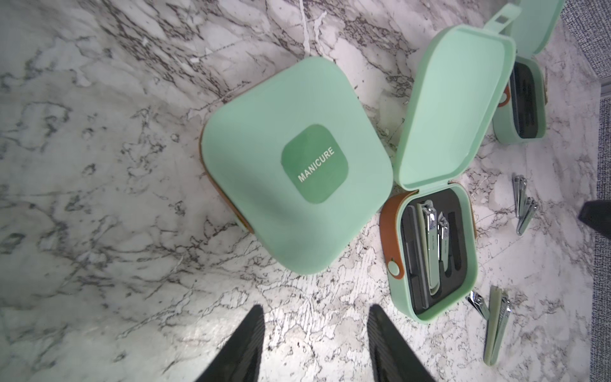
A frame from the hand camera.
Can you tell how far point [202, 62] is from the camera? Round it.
13 cm
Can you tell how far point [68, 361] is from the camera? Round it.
10 cm
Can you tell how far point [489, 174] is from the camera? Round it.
27 cm
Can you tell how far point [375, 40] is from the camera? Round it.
19 cm
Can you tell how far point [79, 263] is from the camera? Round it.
10 cm
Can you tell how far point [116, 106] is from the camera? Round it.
11 cm
